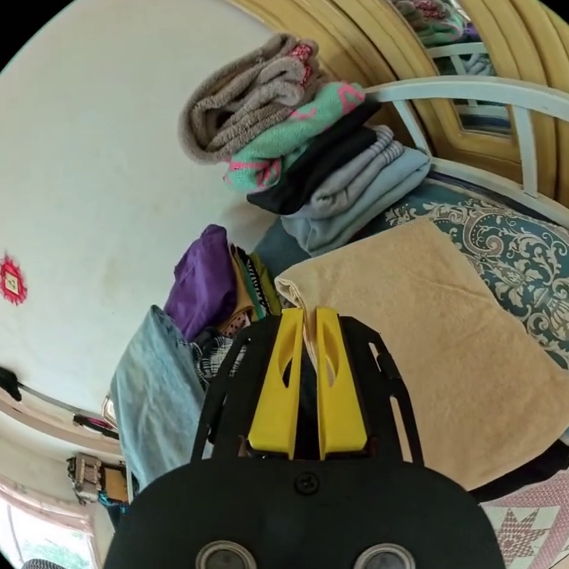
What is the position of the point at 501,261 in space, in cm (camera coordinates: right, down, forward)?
(38.1, -5.8, 26.8)

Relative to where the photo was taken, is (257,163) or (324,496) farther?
(257,163)

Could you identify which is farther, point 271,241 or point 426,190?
point 271,241

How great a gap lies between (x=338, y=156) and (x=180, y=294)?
60.4cm

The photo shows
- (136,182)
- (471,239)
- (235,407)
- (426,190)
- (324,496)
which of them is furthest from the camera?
(136,182)

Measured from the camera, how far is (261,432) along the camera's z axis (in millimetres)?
57

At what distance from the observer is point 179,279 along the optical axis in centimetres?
73.5

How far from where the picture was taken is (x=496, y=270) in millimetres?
270

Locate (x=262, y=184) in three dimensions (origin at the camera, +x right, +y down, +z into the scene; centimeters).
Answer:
(-4.7, -20.2, 42.5)

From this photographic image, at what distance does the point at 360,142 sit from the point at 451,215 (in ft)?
0.83

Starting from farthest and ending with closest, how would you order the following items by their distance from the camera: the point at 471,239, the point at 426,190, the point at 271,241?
the point at 271,241, the point at 426,190, the point at 471,239

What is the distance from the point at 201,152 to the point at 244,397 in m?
0.43

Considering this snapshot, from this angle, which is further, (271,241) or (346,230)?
(271,241)

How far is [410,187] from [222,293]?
0.54 m

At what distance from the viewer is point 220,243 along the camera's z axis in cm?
67.3

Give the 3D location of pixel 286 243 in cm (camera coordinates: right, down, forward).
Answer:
(0.6, -14.8, 78.3)

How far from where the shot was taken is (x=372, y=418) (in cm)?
5.8

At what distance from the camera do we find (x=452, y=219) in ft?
1.23

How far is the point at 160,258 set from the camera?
0.79m

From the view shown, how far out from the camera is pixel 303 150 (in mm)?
421

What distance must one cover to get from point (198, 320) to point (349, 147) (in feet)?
1.81

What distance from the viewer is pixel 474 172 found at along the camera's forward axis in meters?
0.35

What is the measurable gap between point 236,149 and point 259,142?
0.148ft
